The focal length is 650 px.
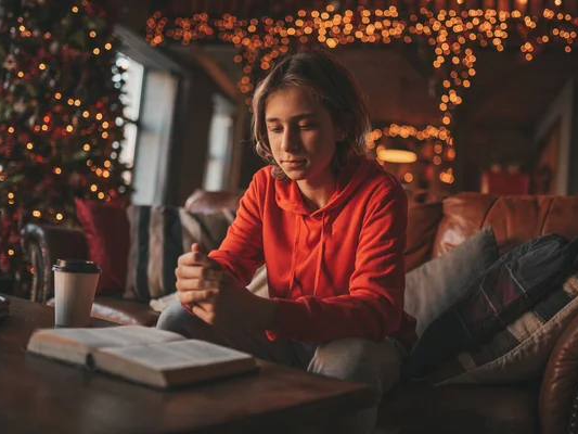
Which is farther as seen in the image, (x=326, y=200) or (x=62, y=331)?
(x=326, y=200)

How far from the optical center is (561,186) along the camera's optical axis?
30.0 ft

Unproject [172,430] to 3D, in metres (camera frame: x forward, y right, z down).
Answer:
(0.72, -0.13, 0.23)

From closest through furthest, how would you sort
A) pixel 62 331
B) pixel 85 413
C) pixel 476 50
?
1. pixel 85 413
2. pixel 62 331
3. pixel 476 50

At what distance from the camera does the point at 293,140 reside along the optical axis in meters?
1.45

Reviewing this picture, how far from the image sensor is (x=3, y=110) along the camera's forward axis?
12.0 ft

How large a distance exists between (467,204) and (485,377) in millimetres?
881

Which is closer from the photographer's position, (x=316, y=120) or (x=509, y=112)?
(x=316, y=120)

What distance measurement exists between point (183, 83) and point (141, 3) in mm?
1248

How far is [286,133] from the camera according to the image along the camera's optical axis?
4.76ft

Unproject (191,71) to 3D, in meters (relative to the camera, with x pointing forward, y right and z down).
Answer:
(7.30, -1.09, -1.63)

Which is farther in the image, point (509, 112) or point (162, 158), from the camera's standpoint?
point (509, 112)

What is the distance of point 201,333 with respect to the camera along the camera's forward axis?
1.43 meters

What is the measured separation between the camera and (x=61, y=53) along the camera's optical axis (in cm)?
389

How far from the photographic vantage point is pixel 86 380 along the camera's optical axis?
900 millimetres

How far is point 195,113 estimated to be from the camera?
7555 mm

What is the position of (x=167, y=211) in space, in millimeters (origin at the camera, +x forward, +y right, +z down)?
(2867, -531, -26)

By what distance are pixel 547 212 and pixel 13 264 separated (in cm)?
282

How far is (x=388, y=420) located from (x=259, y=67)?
18.1ft

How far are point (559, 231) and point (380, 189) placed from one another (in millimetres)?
879

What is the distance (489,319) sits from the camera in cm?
167

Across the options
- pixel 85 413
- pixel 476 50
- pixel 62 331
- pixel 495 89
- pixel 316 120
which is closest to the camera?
pixel 85 413

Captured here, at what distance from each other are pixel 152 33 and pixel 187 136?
5.03 ft
